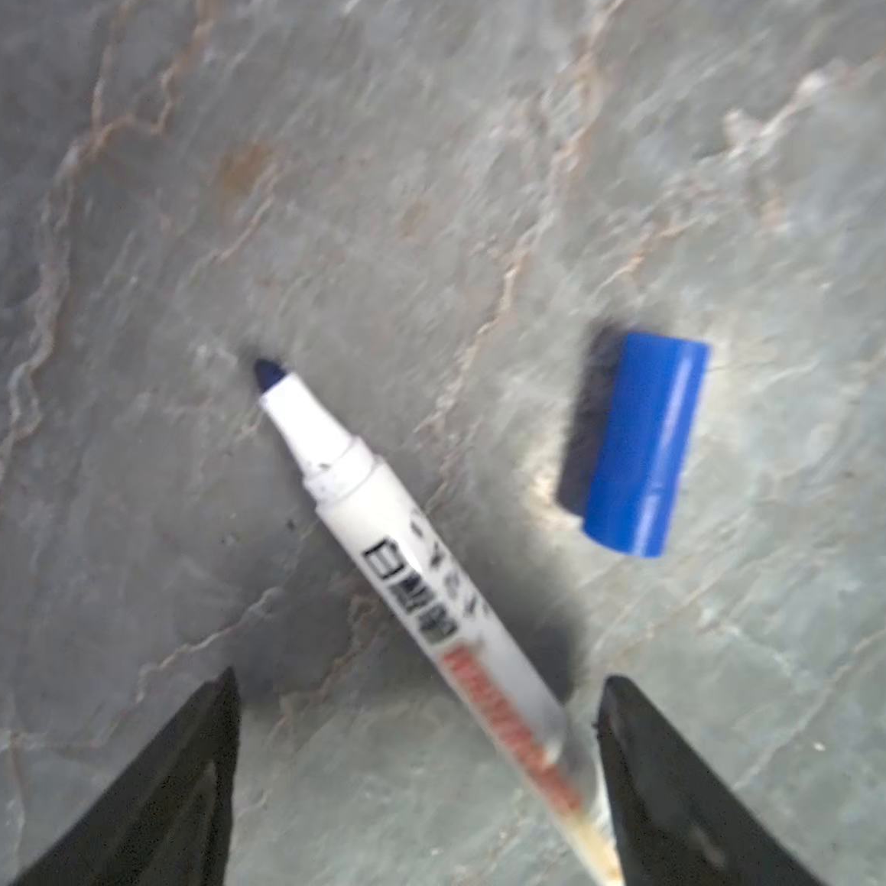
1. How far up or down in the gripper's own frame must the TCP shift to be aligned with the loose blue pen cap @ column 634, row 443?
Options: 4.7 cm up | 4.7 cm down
4.7 cm up
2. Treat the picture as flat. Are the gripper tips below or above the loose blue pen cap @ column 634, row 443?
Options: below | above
below
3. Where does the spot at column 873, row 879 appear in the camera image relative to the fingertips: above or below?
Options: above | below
below
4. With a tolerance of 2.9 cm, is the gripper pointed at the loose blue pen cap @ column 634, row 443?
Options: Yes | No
No
